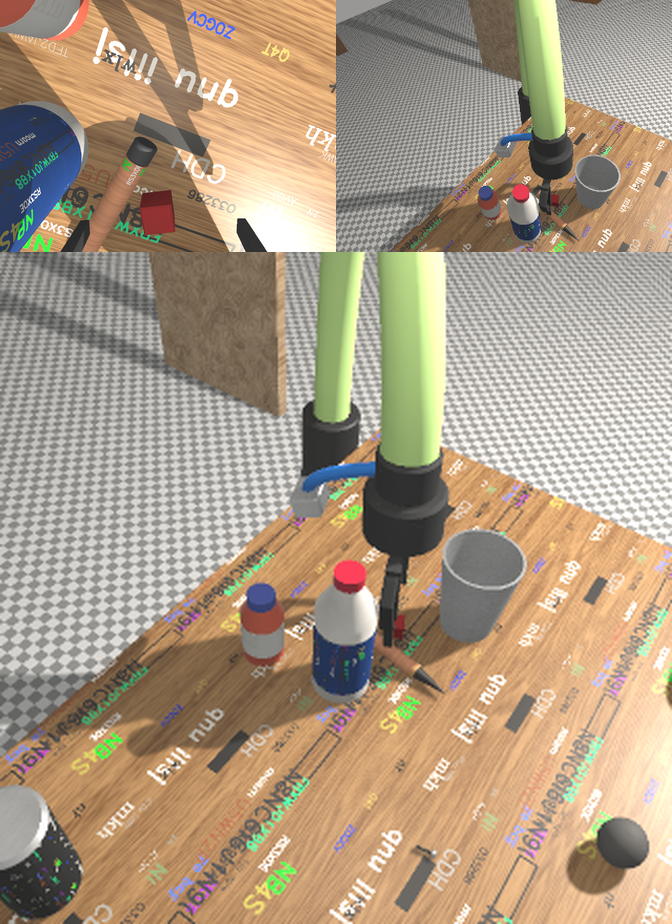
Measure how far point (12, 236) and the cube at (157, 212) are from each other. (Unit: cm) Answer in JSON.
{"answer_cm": 9.0}
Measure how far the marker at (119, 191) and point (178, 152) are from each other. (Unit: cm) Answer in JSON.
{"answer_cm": 4.7}
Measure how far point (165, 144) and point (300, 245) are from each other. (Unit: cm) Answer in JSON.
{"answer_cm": 13.5}
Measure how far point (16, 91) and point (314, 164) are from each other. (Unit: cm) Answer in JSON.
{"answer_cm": 21.0}
